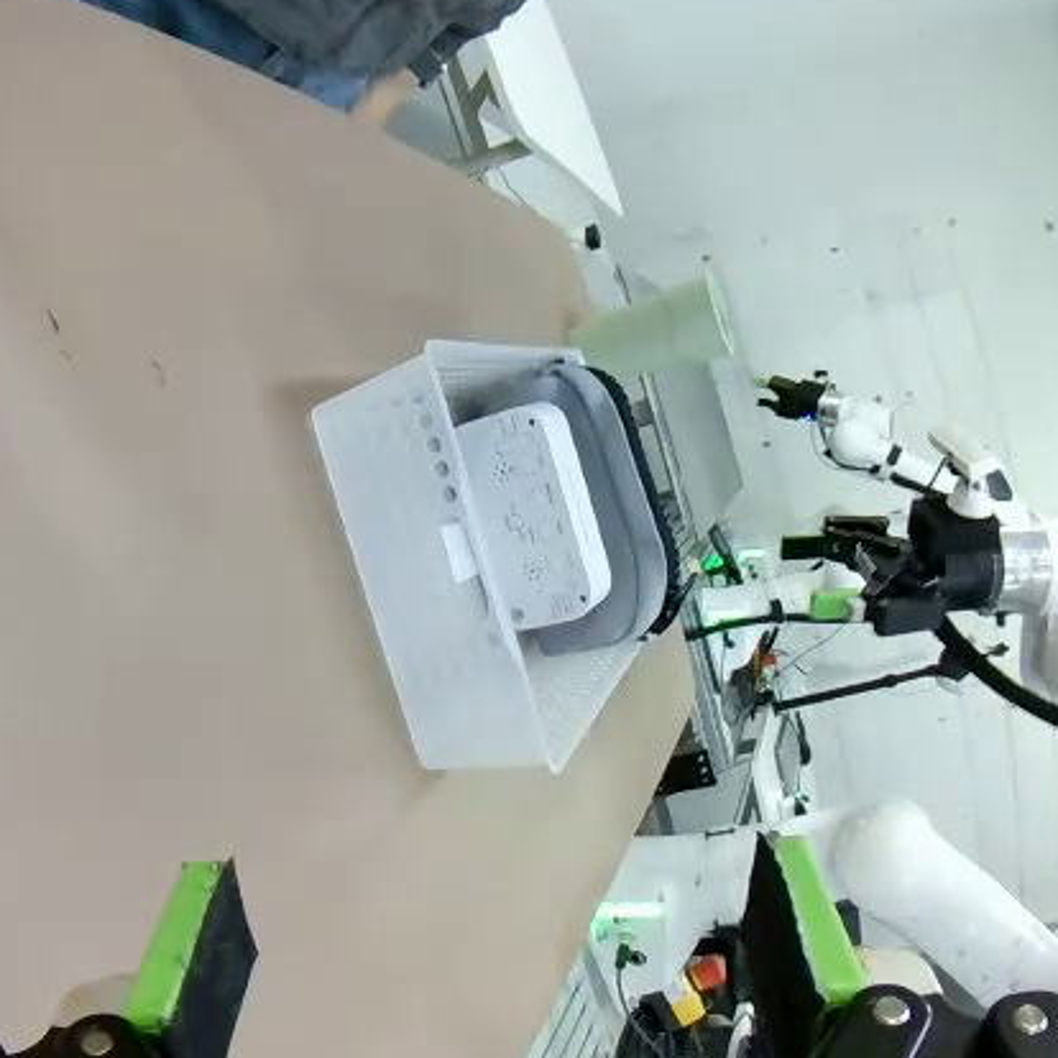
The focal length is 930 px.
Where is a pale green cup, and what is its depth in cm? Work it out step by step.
Pixel: (658, 333)
Edge pixels: (640, 301), (663, 369)
Size in the image = √((663 - 640)² + (369 - 301)²) = 72 px
True size ≈ 7.2 cm
Distance = focal length × true size / size in the image = 930 × 7.2 / 72 = 93.0 cm
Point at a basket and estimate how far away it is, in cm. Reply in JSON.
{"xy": [405, 509], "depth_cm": 43.7}
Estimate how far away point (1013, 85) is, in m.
2.332
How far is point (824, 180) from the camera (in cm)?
275.3
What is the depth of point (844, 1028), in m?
0.083
